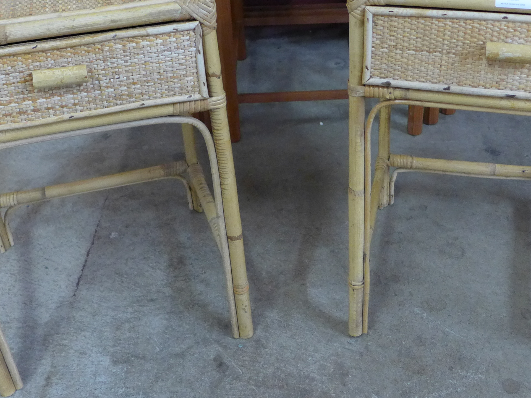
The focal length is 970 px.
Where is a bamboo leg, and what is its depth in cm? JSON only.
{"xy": [229, 186], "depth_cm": 129.3}
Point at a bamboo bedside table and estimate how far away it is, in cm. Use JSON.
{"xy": [49, 69], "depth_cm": 111.1}
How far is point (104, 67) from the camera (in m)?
1.134
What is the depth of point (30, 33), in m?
1.098
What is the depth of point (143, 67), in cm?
114.6
